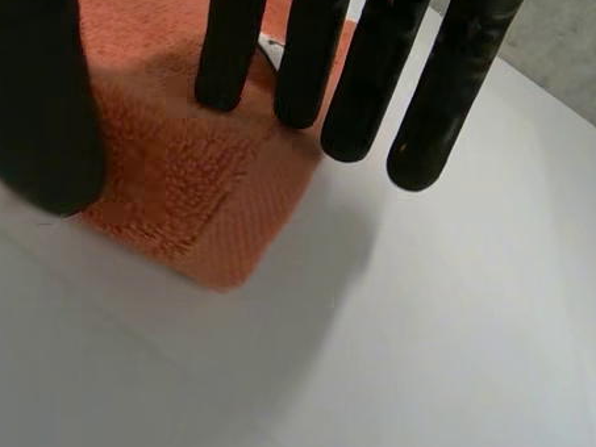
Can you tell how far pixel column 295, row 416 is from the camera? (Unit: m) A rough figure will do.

Roughly 0.12 metres.

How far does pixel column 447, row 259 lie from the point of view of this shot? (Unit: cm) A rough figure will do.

Estimated at 20 centimetres.

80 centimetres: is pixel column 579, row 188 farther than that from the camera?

No.

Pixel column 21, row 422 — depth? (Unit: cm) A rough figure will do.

Depth: 9 centimetres.

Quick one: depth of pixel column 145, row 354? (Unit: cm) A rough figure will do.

About 11 centimetres.

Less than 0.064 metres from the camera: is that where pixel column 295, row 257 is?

No.

